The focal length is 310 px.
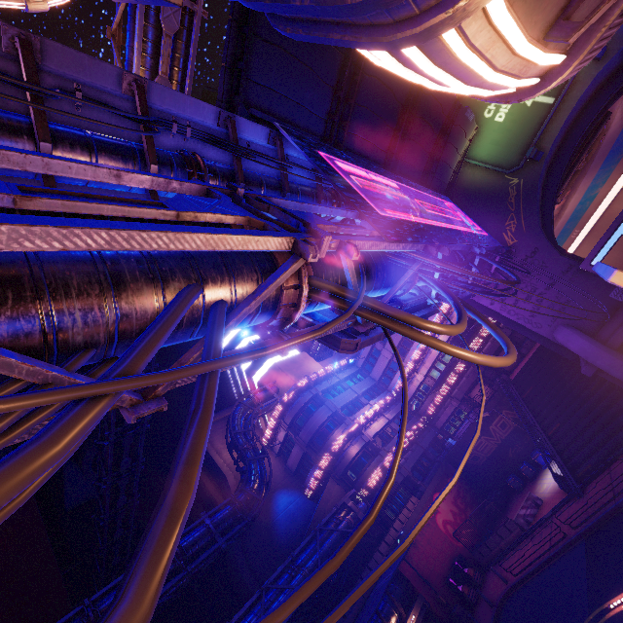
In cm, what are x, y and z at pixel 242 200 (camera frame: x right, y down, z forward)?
(-117, -191, 533)

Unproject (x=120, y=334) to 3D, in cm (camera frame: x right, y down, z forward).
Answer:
(-198, 24, 322)

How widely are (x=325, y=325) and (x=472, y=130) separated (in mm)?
20205

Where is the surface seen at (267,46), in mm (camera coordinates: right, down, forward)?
(-1060, -6347, 7453)

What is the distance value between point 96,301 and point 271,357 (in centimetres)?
3923

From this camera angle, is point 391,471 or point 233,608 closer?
point 391,471

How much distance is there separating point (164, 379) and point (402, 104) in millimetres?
14108

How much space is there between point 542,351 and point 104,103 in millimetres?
31838

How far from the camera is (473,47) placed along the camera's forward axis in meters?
1.36

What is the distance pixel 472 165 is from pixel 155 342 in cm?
2372

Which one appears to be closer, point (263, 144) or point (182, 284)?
point (182, 284)

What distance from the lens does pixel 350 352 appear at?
772 cm

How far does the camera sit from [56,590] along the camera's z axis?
24.5 m

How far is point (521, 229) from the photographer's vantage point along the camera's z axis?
19438 mm

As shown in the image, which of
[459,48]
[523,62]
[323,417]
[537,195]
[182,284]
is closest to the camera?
[459,48]

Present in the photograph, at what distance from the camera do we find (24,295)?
8.47 ft

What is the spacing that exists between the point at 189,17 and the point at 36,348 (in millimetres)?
16309

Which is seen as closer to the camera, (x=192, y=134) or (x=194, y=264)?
(x=194, y=264)

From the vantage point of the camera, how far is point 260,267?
4.61 meters

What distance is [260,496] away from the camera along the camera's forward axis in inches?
1062

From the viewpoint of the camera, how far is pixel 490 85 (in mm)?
1846

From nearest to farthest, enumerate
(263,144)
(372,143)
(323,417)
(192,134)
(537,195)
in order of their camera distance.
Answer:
(192,134) → (263,144) → (372,143) → (537,195) → (323,417)

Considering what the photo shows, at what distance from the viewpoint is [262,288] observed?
403 cm
